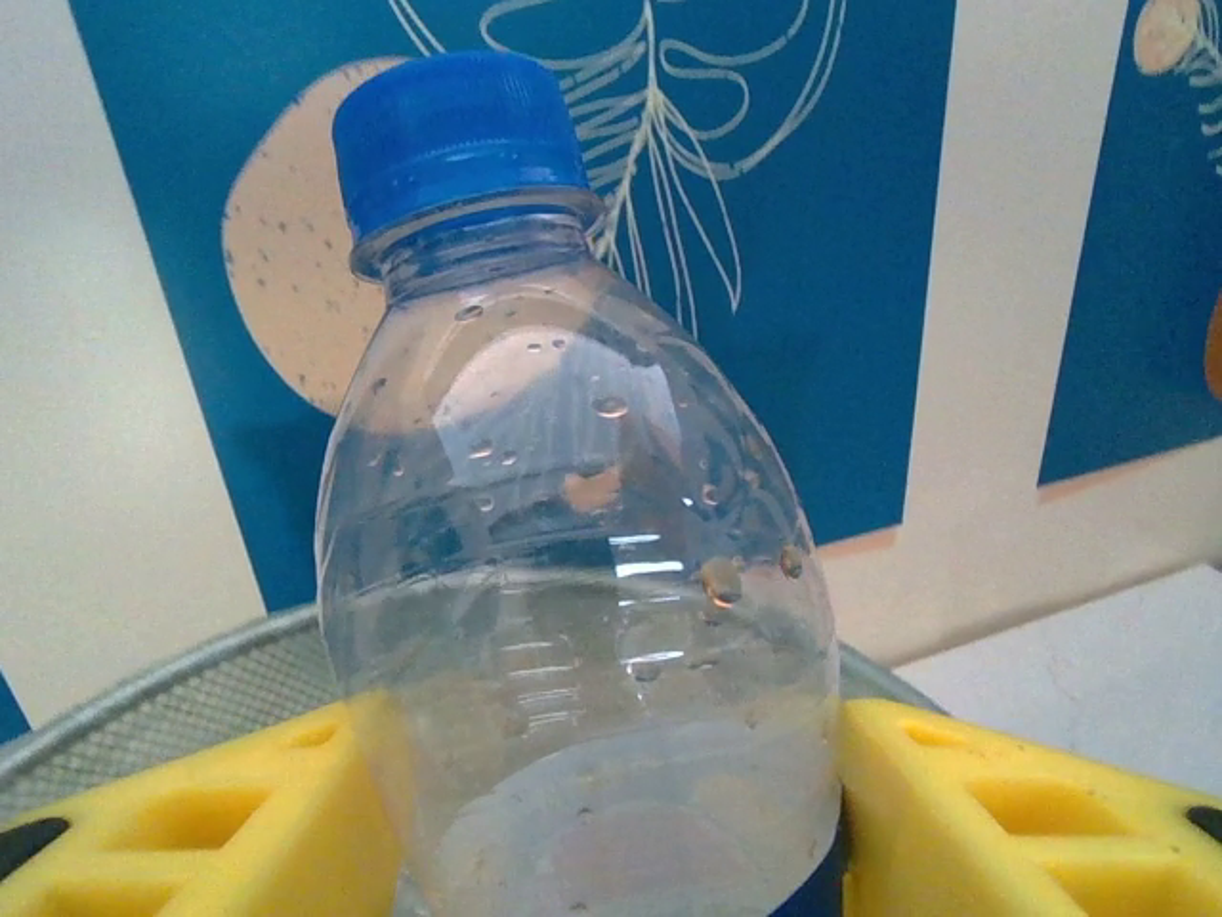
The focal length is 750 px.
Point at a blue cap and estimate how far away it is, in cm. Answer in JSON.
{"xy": [447, 128], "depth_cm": 8.8}
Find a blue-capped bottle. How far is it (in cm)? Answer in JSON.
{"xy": [575, 612], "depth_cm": 7.3}
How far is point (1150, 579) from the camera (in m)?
0.664
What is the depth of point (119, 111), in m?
0.301
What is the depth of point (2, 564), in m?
0.351
